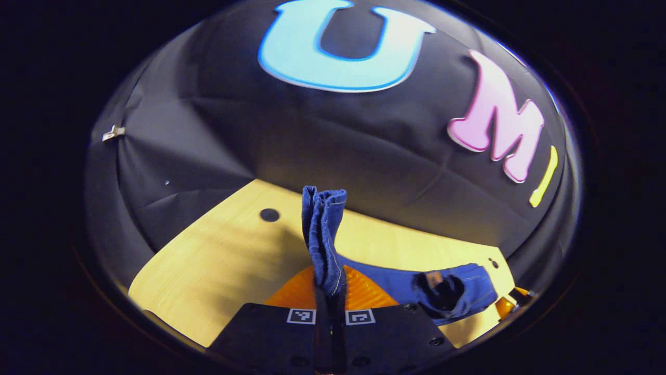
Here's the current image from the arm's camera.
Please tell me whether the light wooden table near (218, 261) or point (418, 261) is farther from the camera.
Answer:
Point (418, 261).
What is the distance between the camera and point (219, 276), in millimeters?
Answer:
Approx. 209 mm.
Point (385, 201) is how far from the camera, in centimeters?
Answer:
Approx. 40.5 cm.
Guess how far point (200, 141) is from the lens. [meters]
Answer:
Approx. 0.343 m.
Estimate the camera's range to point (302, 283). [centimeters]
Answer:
Approx. 10.2 cm.
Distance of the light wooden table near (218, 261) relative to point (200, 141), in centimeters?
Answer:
Approx. 36.2 cm.
